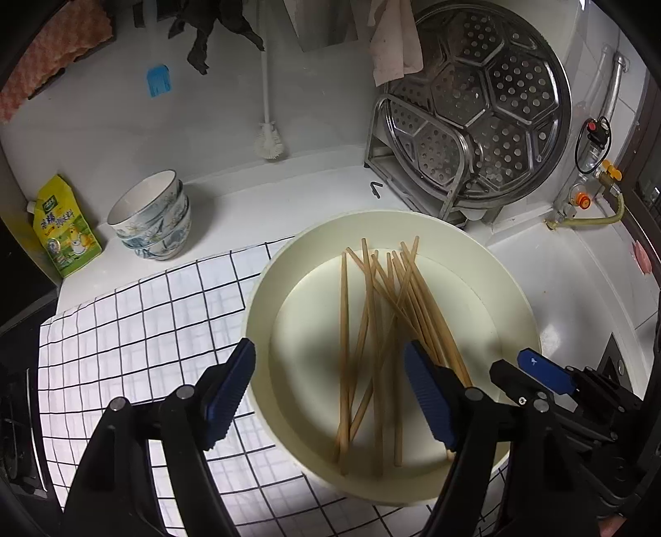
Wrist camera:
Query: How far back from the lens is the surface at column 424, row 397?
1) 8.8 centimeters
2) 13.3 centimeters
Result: 1) 8.8 centimeters
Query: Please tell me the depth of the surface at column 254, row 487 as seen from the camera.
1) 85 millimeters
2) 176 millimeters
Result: 2) 176 millimeters
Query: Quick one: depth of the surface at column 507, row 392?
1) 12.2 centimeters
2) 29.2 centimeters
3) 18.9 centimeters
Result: 1) 12.2 centimeters
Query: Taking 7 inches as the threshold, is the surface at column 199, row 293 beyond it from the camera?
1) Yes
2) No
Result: 1) Yes
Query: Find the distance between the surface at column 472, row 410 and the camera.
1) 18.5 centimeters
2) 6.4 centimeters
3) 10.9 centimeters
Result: 2) 6.4 centimeters
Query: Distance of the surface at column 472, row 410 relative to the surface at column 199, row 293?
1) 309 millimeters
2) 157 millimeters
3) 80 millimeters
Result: 1) 309 millimeters
